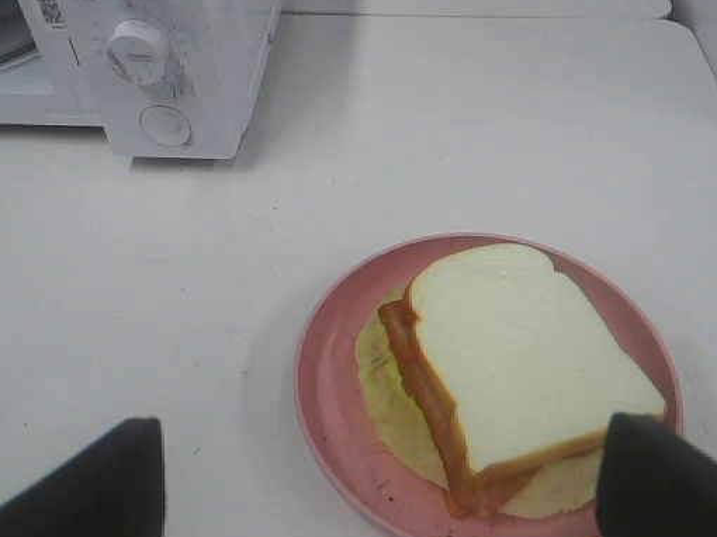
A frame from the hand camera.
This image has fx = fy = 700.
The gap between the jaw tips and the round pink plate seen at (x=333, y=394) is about 285 millimeters.
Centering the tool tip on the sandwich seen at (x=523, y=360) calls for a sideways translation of 78 millimeters to the right.
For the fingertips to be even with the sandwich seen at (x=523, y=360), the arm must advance 223 millimeters.
